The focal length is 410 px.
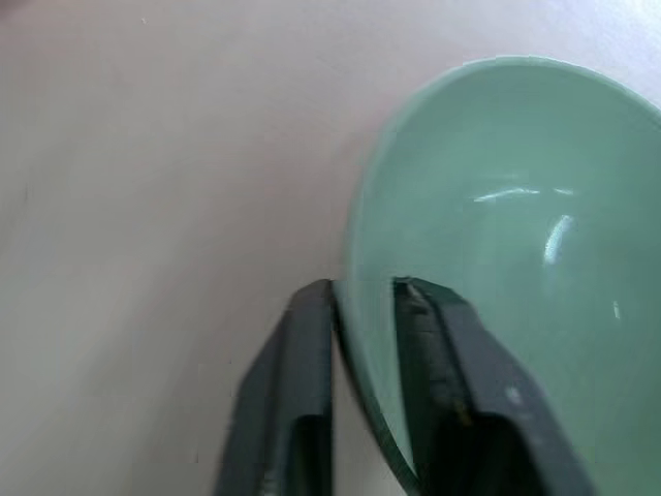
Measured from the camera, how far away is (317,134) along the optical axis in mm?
151

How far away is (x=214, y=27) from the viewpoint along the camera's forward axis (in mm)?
152

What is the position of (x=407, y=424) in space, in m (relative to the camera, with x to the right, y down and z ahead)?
(0.017, 0.036, 0.082)

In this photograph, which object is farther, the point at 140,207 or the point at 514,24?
the point at 514,24

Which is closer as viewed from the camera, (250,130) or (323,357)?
(323,357)

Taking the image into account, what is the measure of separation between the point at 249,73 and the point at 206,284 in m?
0.080

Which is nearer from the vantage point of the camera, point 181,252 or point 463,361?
point 463,361

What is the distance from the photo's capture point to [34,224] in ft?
0.389

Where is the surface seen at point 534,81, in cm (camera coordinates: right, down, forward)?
(6.3, -5.0, 12.2)

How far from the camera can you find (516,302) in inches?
5.21

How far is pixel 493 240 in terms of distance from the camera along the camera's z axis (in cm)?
13.2

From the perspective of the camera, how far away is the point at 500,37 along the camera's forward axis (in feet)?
0.614

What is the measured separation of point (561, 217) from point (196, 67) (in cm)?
13.9

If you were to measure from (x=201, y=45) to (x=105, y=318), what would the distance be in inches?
3.99

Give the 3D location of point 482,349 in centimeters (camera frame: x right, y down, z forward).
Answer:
(2.6, 1.7, 6.6)

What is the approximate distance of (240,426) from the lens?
0.061 metres

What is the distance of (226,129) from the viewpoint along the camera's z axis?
142 mm

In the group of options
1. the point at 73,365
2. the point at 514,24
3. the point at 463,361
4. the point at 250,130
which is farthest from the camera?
the point at 514,24

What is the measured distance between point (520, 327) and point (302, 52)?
0.420 ft

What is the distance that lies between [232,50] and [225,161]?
46mm

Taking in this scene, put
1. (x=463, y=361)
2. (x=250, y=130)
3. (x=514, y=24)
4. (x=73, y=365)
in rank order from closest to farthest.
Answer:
1. (x=463, y=361)
2. (x=73, y=365)
3. (x=250, y=130)
4. (x=514, y=24)

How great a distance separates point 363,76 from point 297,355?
0.129 metres

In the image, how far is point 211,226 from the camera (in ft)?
0.432
